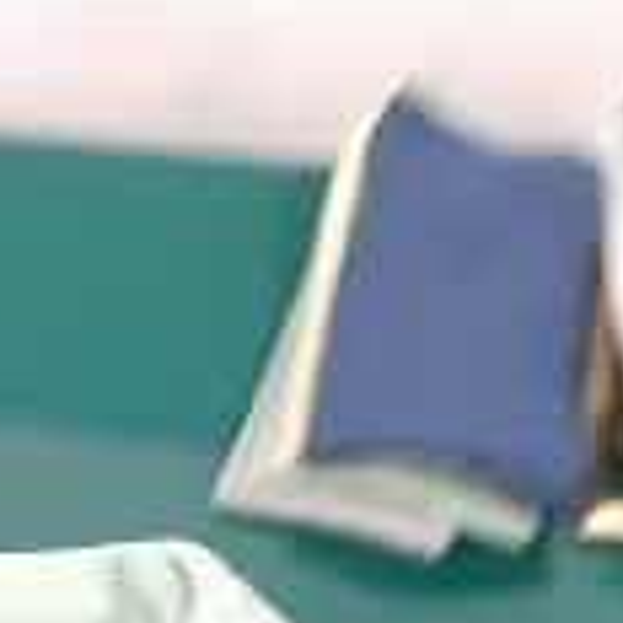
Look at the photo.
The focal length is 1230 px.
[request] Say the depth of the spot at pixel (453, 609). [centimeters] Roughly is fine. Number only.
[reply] 75
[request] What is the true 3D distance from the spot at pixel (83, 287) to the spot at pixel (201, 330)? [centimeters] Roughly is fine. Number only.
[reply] 10
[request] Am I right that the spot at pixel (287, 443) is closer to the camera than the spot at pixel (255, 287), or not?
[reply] yes
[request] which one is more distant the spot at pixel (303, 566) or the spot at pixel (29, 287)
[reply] spot at pixel (29, 287)
